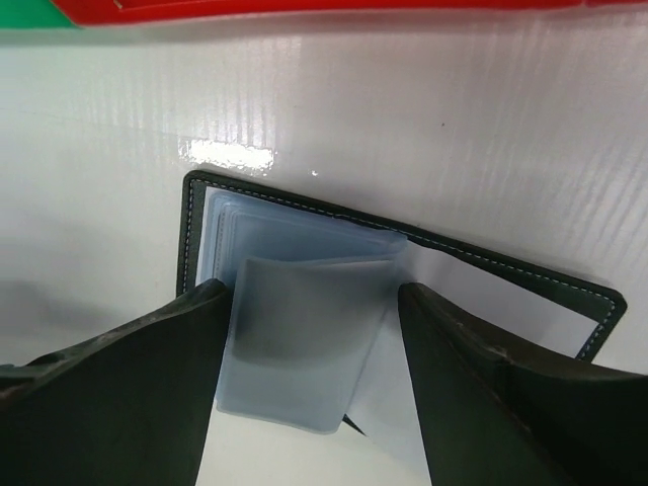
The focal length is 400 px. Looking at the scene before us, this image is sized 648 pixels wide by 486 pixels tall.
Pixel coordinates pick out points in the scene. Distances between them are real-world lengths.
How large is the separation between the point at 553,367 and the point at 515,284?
89mm

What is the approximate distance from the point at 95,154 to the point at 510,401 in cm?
15.4

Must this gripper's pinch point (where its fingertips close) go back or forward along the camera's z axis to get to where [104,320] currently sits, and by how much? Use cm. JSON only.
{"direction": "forward", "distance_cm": 3.4}

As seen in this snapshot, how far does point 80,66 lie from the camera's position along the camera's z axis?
0.132 meters

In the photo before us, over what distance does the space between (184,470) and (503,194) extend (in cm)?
12.9

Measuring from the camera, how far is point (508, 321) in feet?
0.523

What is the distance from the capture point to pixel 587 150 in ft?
0.421

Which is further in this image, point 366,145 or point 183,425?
point 366,145

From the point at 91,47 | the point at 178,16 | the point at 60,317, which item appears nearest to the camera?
the point at 178,16

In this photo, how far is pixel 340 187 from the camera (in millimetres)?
143

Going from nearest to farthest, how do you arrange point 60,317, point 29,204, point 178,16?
point 178,16
point 29,204
point 60,317

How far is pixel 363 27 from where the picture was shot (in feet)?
0.389

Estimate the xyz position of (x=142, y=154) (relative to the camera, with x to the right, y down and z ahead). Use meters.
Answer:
(-0.068, -0.032, 0.144)

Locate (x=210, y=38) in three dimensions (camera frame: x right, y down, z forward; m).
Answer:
(-0.037, -0.064, 0.124)

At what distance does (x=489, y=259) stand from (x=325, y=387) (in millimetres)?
82

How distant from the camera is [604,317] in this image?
15.4 cm

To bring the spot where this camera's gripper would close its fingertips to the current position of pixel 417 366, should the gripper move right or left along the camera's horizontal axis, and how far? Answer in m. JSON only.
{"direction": "right", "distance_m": 0.030}

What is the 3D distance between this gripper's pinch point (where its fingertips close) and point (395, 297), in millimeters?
29

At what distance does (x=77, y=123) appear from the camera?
5.55 inches

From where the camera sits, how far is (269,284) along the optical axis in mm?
135

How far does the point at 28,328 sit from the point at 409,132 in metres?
0.200

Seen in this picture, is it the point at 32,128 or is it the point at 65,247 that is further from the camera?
the point at 65,247

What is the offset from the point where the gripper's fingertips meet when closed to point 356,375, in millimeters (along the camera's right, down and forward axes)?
(15, 38, 19)

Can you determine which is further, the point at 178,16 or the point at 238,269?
the point at 238,269

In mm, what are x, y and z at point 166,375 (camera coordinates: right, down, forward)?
(-36, 30, 88)

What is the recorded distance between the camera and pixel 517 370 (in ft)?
0.215

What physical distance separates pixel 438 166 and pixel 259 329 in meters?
0.085
